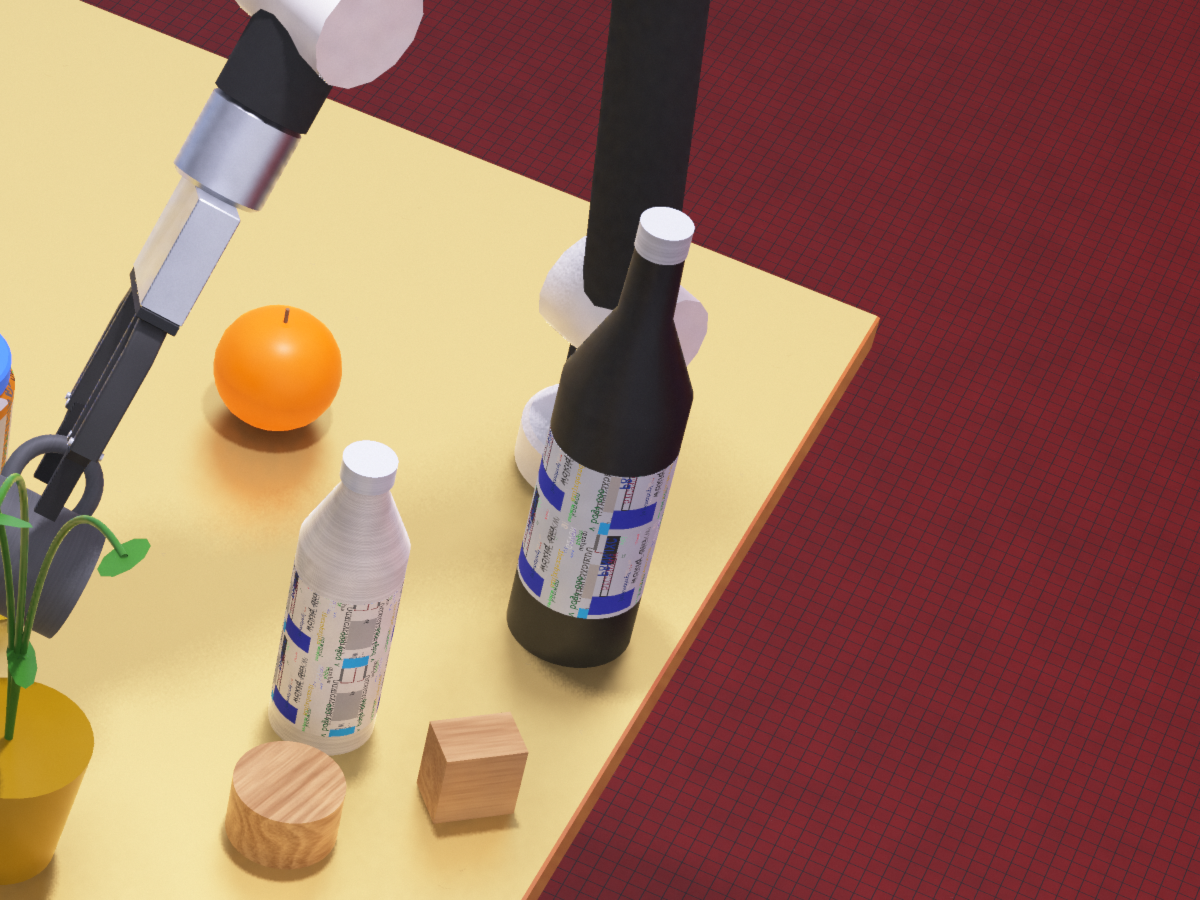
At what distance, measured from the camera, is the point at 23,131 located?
2449mm

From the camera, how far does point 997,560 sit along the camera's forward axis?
3561 mm

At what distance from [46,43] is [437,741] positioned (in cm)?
74.3

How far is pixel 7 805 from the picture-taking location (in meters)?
1.881

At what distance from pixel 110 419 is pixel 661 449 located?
13.14 inches

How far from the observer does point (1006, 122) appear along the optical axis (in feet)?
13.641

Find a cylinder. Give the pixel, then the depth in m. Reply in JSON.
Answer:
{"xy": [285, 805], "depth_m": 1.970}

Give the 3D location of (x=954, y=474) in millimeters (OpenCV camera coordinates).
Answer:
(355, 25, 3651)

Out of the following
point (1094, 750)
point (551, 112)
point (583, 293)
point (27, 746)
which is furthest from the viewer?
point (551, 112)

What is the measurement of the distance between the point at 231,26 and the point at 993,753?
4.135ft

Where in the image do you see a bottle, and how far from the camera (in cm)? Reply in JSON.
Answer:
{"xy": [607, 465], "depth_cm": 204.9}

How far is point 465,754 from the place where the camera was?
200.7cm

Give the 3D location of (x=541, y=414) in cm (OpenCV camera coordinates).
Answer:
(-3.6, -2.2, 226.7)

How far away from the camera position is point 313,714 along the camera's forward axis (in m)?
2.036

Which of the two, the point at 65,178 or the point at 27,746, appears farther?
the point at 65,178

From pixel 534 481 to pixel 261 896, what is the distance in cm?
39.3

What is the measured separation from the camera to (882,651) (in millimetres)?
3428

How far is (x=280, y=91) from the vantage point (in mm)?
1885

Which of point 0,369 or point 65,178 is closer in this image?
point 0,369
